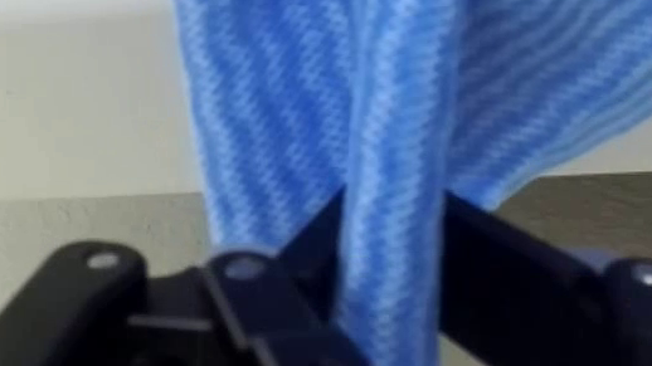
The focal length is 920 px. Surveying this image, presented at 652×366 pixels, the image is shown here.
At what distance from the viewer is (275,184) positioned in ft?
0.52

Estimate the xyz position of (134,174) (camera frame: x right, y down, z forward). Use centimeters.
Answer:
(-5.3, -0.2, 25.0)

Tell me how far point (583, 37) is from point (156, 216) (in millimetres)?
306

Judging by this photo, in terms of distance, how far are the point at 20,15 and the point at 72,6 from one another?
0.52 inches

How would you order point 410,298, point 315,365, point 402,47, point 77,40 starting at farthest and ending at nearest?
point 77,40 > point 402,47 > point 410,298 > point 315,365

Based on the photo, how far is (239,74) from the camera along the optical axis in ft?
0.51

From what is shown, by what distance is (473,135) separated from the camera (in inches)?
6.54

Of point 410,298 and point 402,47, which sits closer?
point 410,298

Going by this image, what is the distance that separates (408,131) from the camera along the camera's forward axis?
14.1 centimetres

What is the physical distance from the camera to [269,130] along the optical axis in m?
0.16

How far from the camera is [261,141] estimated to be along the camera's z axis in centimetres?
15.8

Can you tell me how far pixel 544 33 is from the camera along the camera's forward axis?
6.34 inches

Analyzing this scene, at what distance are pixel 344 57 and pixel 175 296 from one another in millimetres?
59

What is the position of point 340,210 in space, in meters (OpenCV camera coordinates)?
(0.002, 0.004, 0.155)

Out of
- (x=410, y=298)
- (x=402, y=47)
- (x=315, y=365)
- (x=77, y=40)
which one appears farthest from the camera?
(x=77, y=40)

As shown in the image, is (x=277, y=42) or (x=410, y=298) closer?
(x=410, y=298)

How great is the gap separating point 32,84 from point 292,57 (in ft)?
0.31

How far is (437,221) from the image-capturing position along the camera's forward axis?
14.3cm

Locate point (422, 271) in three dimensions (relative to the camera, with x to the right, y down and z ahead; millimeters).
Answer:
(13, 12, 134)

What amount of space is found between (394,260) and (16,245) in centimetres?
34.9

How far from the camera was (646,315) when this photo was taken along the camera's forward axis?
0.388 ft

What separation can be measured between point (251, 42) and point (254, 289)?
0.05 meters
